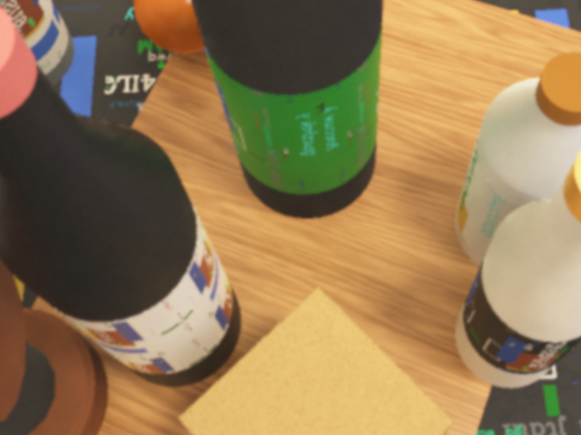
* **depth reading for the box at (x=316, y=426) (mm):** 393
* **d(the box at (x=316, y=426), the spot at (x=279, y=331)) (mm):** 49
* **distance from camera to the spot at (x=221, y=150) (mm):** 547
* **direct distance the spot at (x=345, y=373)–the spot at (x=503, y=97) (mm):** 155
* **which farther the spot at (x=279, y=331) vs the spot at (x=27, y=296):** spot at (x=27, y=296)
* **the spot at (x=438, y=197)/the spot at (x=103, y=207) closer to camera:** spot at (x=103, y=207)
